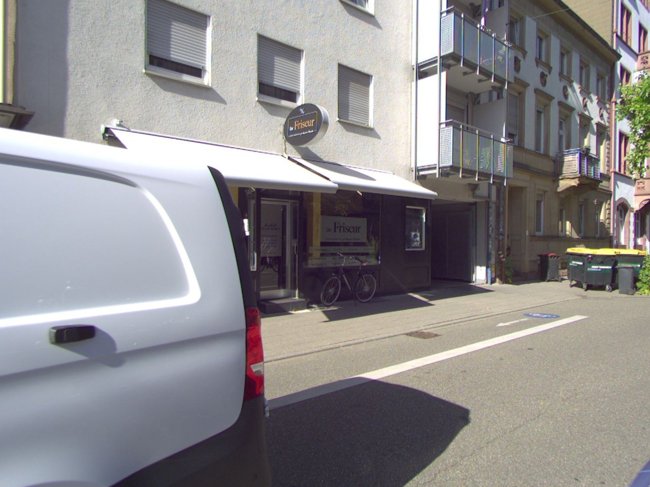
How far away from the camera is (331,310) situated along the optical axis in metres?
9.22

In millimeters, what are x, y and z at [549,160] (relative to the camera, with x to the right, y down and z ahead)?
(9258, -3291, 17924)

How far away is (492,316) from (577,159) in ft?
38.7

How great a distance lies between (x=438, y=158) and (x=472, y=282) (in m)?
5.27

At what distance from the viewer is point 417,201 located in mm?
12263

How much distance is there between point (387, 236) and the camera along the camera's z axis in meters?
11.4

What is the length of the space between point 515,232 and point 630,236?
13.3 m

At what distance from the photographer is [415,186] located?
996 cm

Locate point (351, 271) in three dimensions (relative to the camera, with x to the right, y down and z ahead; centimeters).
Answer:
(65, 65, 1053)

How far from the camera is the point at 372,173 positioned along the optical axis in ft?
33.5

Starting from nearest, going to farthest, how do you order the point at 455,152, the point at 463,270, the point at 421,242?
the point at 455,152 < the point at 421,242 < the point at 463,270

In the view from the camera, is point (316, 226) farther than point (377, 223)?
No

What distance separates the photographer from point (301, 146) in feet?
31.4

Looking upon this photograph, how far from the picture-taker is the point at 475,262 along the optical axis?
49.8ft

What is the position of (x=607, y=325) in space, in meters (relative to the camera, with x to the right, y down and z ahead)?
(5.30, 1.47, 8.21)

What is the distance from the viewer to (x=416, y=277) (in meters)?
12.2

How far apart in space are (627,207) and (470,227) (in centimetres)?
1623

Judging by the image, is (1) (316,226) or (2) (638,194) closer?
(1) (316,226)

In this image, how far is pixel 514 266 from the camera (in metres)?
15.3

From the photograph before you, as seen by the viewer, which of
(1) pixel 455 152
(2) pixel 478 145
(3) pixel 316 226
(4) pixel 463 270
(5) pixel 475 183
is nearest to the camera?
(3) pixel 316 226

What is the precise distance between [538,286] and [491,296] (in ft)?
11.9

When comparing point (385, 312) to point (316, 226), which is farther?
point (316, 226)

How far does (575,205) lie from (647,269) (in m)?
6.23
